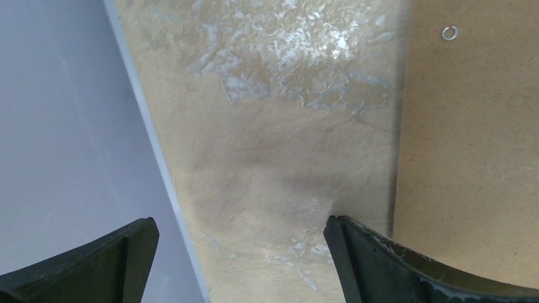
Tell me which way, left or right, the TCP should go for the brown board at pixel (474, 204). It's right for the brown board at pixel (474, 204).
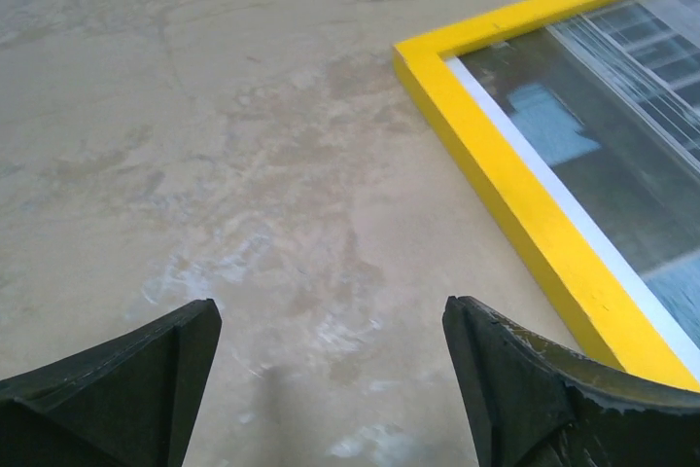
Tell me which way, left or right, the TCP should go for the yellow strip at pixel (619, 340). It's right for the yellow strip at pixel (619, 340).
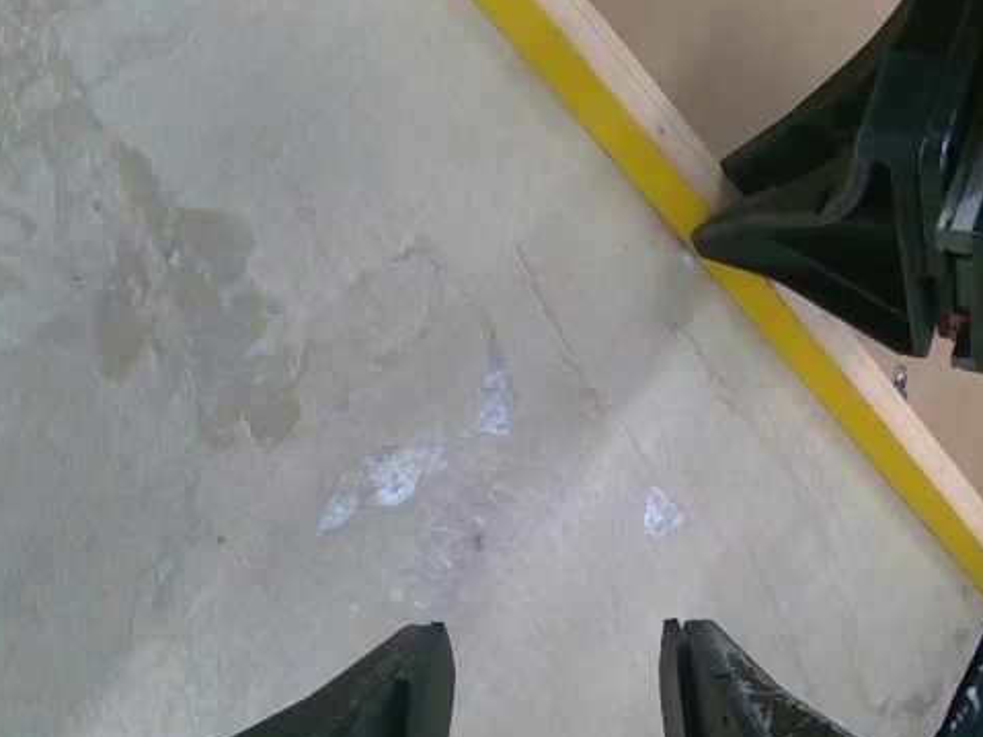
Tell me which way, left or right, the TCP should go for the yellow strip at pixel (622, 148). It's right for the yellow strip at pixel (622, 148).
